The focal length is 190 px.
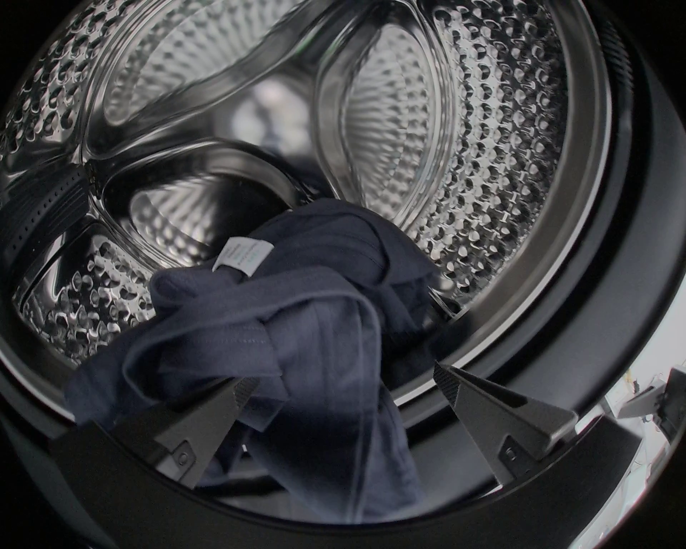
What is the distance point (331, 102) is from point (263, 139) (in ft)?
0.250

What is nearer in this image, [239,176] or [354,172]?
[239,176]

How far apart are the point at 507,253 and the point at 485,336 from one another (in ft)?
0.449

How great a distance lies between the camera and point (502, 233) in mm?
175

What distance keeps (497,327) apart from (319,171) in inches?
8.46

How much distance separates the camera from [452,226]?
239 millimetres

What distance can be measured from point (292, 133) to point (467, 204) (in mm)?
236

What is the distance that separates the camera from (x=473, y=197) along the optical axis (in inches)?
8.22

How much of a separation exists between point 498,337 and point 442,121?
302 mm

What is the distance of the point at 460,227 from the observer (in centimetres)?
22.8

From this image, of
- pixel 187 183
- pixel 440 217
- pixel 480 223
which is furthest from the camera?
pixel 440 217

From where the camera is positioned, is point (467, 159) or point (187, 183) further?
point (467, 159)

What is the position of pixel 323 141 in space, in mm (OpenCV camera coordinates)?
(-20, -139, 170)

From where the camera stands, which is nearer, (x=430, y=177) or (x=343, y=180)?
(x=343, y=180)

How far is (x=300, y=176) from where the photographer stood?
7.34 inches

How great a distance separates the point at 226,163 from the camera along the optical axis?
0.154m

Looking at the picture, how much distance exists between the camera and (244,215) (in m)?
0.203

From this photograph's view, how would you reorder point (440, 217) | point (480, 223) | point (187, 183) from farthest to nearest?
point (440, 217) > point (480, 223) > point (187, 183)

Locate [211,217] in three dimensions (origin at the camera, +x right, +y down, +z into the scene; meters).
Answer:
(-0.166, -0.070, 0.200)

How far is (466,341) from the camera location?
10.6cm

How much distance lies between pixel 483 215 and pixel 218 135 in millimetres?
315

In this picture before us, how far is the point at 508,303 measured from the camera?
94 millimetres

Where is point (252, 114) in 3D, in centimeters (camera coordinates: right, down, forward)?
(-8.5, -14.9, 13.0)
